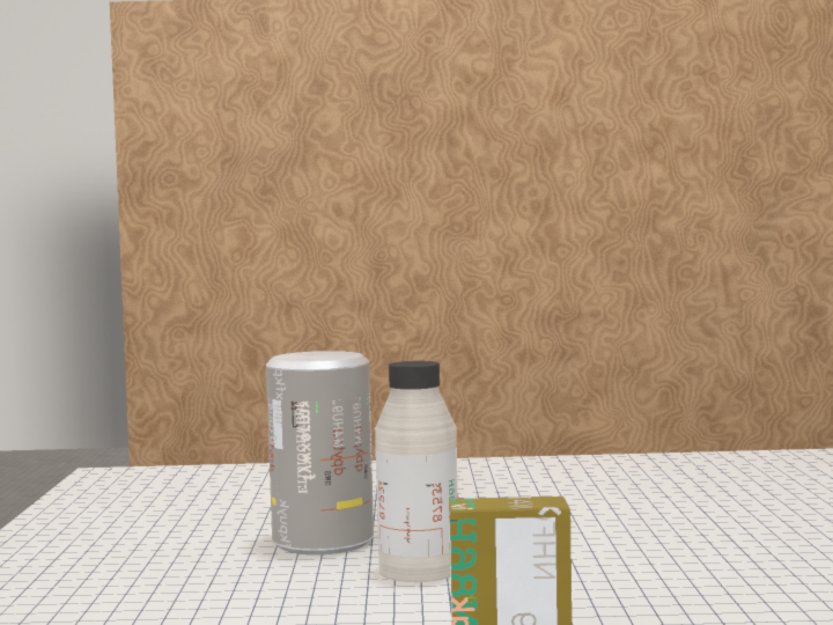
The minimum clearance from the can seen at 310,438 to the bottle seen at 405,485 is 3.5cm.
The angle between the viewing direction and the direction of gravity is 85 deg.
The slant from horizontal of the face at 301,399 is 90 deg.
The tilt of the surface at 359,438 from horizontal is 90 deg.
